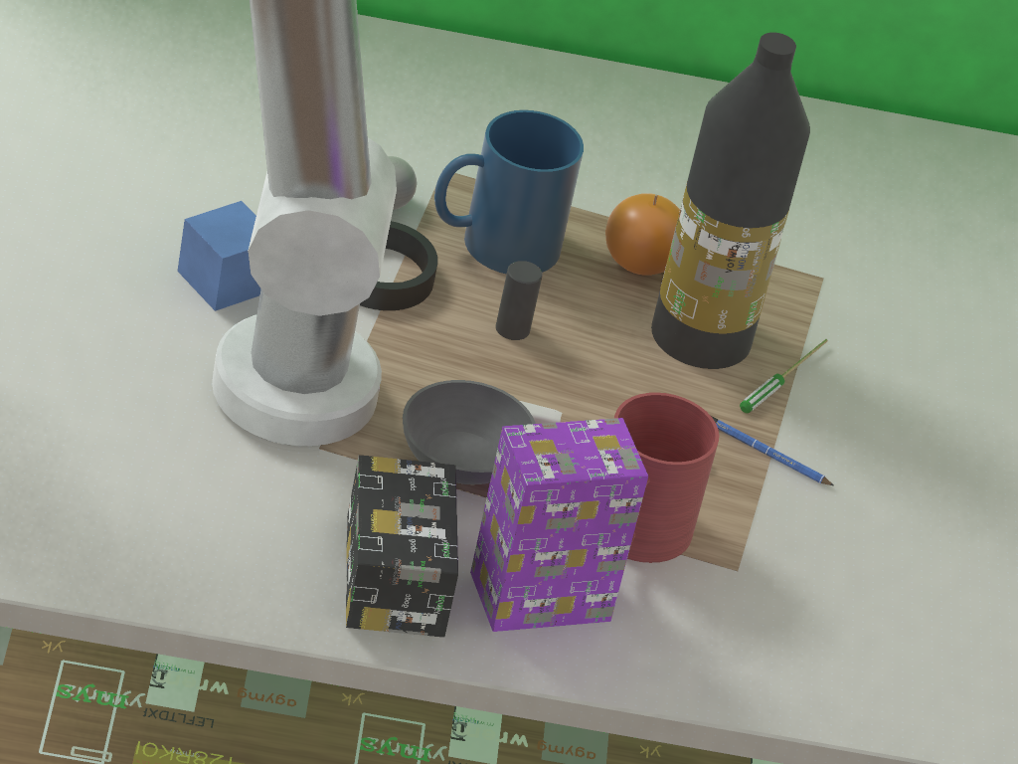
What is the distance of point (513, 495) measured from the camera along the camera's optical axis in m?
2.763

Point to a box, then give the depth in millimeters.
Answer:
[402,546], 2787 millimeters

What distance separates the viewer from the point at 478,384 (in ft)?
9.817

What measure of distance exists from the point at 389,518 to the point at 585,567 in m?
0.155

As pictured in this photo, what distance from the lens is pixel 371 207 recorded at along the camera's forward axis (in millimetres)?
2847

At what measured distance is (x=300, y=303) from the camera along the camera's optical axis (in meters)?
2.869

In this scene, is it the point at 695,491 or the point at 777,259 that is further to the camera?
the point at 777,259

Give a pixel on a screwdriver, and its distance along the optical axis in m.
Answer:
(771,385), 3.094 m

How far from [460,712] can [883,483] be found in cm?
92.2

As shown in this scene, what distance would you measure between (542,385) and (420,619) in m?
0.328

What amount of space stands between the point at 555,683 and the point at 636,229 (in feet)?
1.670

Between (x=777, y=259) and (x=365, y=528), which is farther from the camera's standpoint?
(x=777, y=259)

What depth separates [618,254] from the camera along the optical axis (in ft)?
10.392

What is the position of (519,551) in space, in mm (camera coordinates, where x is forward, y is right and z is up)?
(2779, 8, -129)

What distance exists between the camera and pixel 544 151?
3.178 metres

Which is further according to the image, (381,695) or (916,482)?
(381,695)

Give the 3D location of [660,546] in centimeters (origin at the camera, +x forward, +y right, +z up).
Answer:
(291.1, 12.0, -13.1)

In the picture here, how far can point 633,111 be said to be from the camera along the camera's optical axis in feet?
11.078

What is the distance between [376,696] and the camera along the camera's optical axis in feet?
12.615
